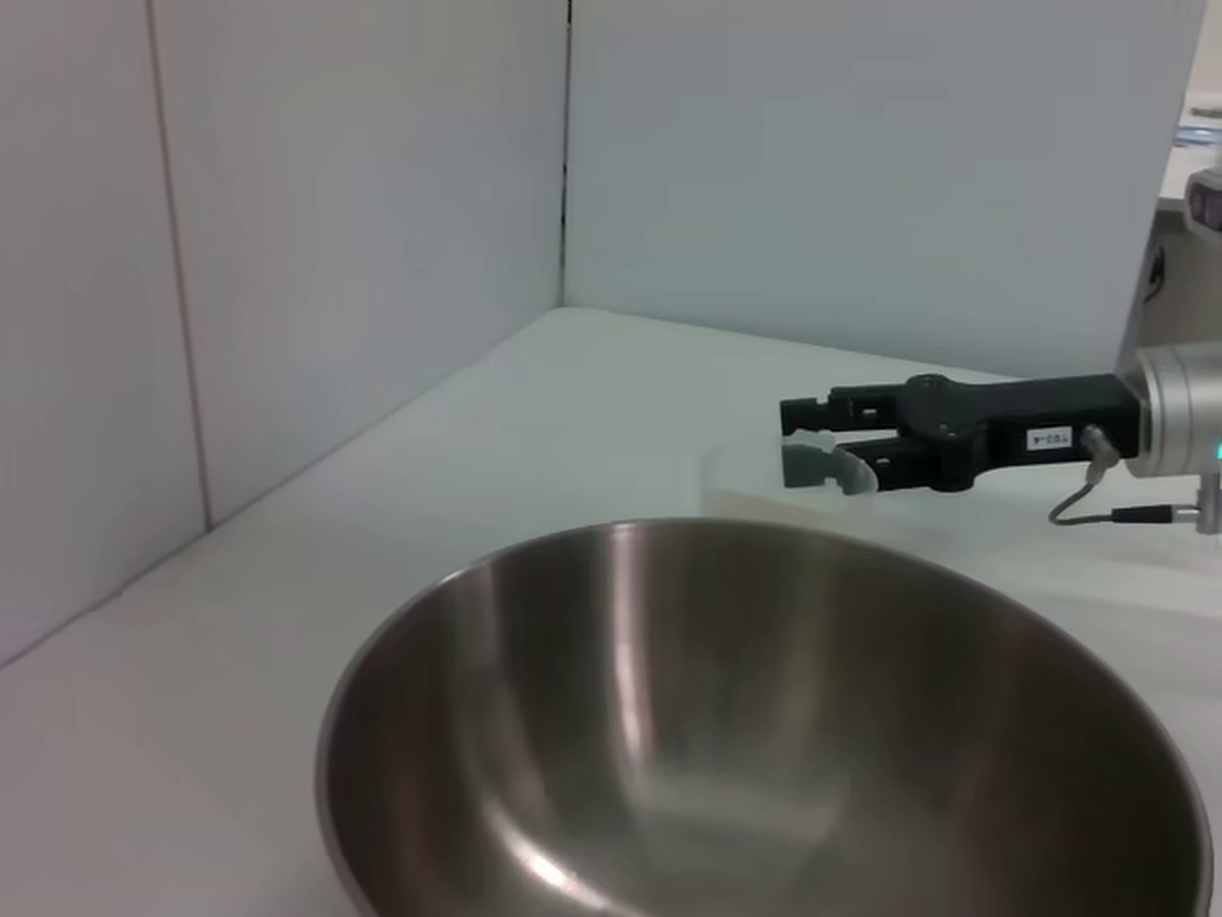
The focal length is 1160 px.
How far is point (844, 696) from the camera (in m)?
0.396
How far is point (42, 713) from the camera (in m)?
0.443
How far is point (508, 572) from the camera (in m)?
0.374
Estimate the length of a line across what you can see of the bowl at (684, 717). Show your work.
Physical size ≈ 22.1 cm
Edge pixels: (327, 718), (1154, 718)
Apparent size = 1154 - 327 = 827 px
